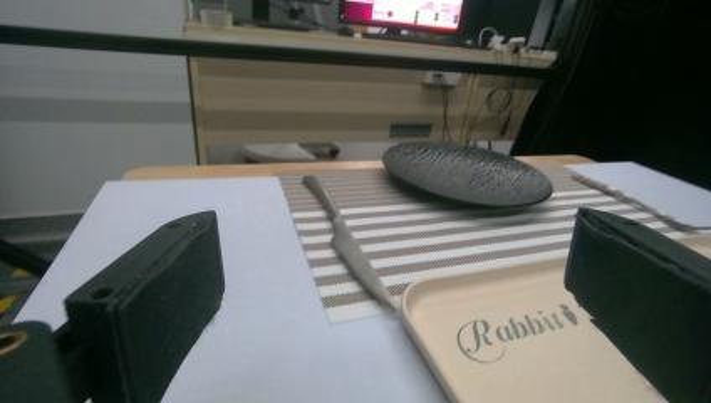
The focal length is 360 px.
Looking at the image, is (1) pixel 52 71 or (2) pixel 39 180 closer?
(1) pixel 52 71

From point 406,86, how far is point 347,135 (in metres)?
0.318

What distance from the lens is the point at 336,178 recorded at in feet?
1.457

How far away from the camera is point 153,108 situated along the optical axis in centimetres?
122.3

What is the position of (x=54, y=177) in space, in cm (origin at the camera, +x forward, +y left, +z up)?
(121.6, 101.5, 7.8)

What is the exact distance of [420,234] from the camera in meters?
0.342

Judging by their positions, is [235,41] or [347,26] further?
[347,26]

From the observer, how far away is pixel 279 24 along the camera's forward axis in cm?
166.4

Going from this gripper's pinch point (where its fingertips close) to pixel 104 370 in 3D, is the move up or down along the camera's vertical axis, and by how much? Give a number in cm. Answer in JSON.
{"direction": "down", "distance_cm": 2.0}

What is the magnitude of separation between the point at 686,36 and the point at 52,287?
1.506 meters

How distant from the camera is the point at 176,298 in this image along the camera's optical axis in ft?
0.231

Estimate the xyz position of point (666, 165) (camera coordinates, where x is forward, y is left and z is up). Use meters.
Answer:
(1.054, -0.912, 0.102)

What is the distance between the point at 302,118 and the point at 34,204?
97.7 cm

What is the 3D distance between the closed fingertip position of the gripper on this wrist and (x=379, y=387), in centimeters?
12.3

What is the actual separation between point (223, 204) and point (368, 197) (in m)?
0.152

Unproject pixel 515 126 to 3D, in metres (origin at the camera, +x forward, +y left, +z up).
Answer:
(1.810, -0.803, 0.367)

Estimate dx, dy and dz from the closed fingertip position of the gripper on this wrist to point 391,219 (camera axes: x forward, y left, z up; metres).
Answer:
(0.252, -0.026, -0.012)

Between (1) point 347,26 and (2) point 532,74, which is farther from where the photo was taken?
(1) point 347,26

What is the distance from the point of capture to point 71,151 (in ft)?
3.936

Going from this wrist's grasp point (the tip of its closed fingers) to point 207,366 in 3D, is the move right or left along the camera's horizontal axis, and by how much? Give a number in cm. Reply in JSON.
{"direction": "left", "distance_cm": 9.0}

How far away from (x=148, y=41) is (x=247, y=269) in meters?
0.905

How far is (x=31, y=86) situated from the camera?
1088mm

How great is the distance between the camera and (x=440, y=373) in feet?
0.630

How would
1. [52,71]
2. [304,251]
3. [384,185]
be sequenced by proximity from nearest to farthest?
1. [304,251]
2. [384,185]
3. [52,71]

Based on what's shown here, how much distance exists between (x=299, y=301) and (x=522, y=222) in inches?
10.24

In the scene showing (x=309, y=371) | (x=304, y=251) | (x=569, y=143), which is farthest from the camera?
(x=569, y=143)

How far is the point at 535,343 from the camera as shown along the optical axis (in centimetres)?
22.9
